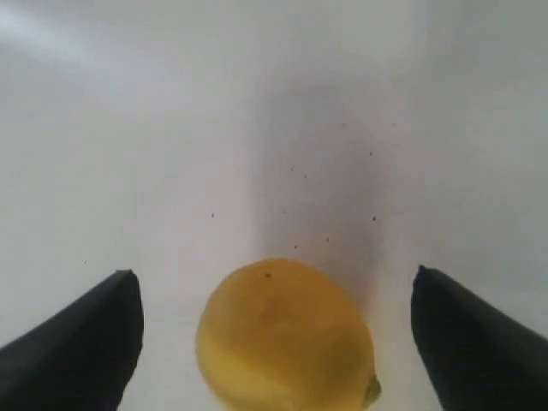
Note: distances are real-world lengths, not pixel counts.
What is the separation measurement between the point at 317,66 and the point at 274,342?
13.0 cm

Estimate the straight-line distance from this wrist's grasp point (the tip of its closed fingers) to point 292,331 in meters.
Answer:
0.020

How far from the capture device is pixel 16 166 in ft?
1.095

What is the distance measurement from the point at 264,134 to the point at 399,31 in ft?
0.258

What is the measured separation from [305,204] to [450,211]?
64 millimetres

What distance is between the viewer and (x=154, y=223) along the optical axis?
0.249 metres

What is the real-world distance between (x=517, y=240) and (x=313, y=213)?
81 mm

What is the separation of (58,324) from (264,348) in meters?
0.065

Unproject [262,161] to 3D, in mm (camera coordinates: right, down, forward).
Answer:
(-5, -13, 214)

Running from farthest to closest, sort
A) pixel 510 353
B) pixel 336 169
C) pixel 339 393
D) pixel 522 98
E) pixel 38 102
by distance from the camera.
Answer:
pixel 38 102
pixel 336 169
pixel 522 98
pixel 339 393
pixel 510 353

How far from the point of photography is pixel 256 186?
8.45 inches

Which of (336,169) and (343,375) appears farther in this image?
(336,169)

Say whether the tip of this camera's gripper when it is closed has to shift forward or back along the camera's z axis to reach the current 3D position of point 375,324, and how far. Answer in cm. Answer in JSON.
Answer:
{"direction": "forward", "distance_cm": 5.5}

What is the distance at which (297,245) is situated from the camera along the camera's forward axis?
0.648 feet

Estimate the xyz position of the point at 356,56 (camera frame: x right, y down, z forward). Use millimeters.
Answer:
(38, -59, 193)

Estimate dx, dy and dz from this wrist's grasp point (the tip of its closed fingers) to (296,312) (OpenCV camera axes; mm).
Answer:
(6, 9, 17)

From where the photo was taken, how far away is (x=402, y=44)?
7.18 inches

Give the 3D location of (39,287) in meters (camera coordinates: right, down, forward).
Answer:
(-0.164, 0.071, 0.299)

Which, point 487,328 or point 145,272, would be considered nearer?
point 487,328

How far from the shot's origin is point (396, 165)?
17.8 cm

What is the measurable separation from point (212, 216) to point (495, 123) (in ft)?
0.459

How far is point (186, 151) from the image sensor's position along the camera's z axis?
0.798 feet

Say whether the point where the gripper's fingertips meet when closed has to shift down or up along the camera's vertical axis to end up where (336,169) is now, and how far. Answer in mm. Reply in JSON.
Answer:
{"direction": "up", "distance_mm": 40}

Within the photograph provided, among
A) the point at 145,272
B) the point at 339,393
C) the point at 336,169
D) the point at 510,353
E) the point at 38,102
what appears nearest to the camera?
the point at 510,353

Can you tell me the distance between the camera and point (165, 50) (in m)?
0.262

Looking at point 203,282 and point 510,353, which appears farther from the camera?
point 203,282

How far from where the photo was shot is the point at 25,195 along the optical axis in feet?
1.060
